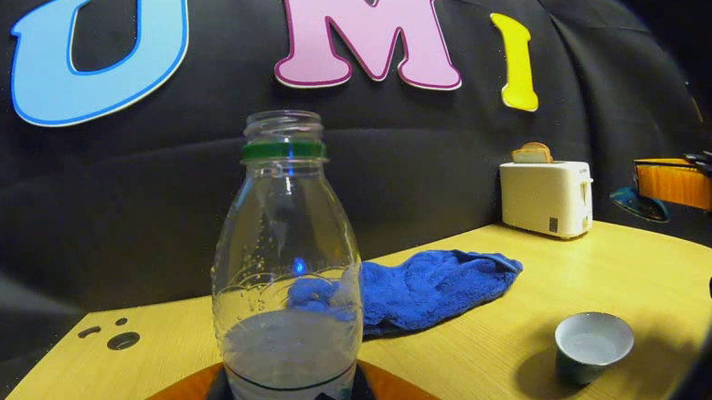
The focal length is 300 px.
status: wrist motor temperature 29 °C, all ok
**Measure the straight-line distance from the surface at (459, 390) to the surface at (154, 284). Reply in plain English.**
The distance separating the surface at (459, 390) and the surface at (154, 284) is roughly 0.407m.

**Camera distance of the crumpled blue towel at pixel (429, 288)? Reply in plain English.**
The range from the camera to the crumpled blue towel at pixel (429, 288) is 0.349m.

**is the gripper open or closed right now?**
can't tell for sure, the bottle blocks the view

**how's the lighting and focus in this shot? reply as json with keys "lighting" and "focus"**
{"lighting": "uneven, bright table with a dark backdrop", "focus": "a bit soft"}

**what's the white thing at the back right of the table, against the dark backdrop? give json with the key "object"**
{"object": "toaster"}

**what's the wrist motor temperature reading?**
29 °c

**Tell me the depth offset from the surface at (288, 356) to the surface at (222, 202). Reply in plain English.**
With the surface at (288, 356) set to zero depth, the surface at (222, 202) sits at 0.259m.

